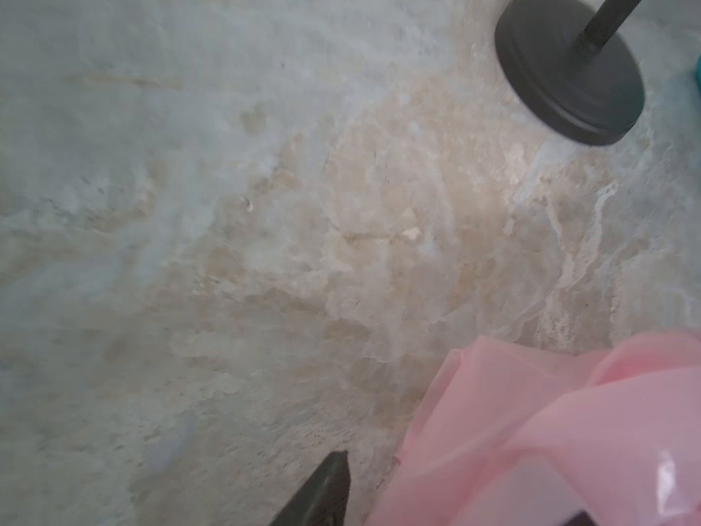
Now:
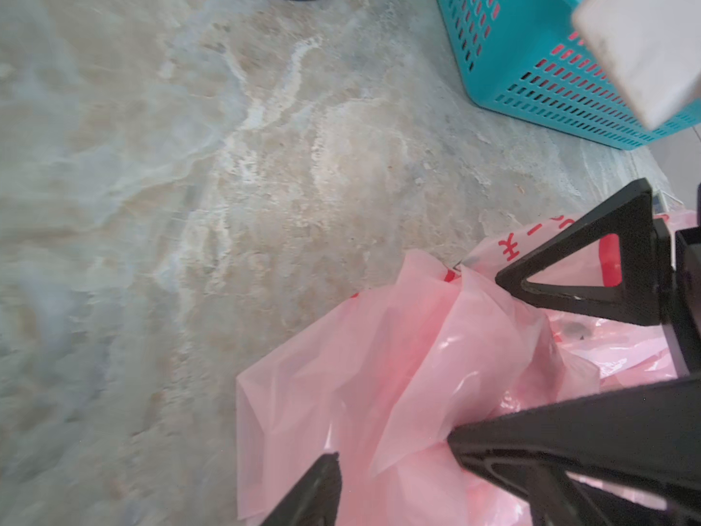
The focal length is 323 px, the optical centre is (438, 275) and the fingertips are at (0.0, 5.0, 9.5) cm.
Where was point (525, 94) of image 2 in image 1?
out of view
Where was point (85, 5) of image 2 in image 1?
[462, 168]
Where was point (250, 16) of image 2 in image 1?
[565, 166]
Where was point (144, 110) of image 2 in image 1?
[493, 268]
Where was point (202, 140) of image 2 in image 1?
[530, 299]
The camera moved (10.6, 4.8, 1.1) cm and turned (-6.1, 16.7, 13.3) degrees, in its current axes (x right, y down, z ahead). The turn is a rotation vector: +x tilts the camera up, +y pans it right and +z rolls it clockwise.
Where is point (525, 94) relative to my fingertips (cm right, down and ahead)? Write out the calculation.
Match in image 1: out of view, so can't triangulate
Depth by eye ≈ 25.5 cm
Right of the camera ≈ 7.0 cm
Down from the camera ≈ -13.4 cm
From the fingertips = (right, down, depth) - fingertips = (7.0, -13.4, 25.5) - (0.0, 5.0, 9.5) = (7.0, -18.4, 16.0) cm
Between the fingers? no
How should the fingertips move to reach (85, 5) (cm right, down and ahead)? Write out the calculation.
Match in image 1: (462, 168)
Lens distortion: small
With the camera's turn undone = (462, 168) rotated by (6.1, -16.7, -13.3) degrees = (334, 133)
Parallax in x = 334 - 85 = 249 px
Pixels from centre = 334 - 438 = -104 px
Depth = (focal length * move right - pixels from centre * move ahead) / parallax = (323 * 10.6 - (-104) * 1.1) / 249 = (3423.8 - (-114.4)) / 249 = 3538.2 / 249 = 14.2 cm
Right of the camera ≈ -15.5 cm
Down from the camera ≈ -11.2 cm
From the fingertips = (right, down, depth) - fingertips = (-15.5, -11.2, 14.2) - (0.0, 5.0, 9.5) = (-15.5, -16.2, 4.7) cm
Between the fingers? no
